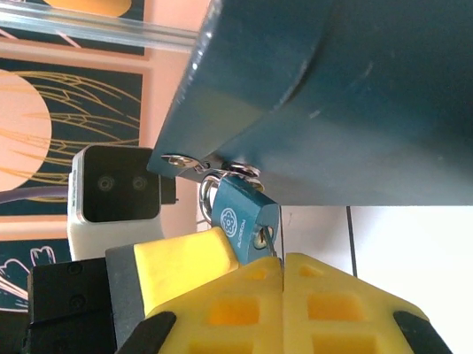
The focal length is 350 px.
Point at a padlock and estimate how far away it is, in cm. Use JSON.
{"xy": [246, 214], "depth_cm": 11.2}
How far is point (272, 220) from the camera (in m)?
0.11
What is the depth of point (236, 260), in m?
0.12
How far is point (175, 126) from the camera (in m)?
0.09
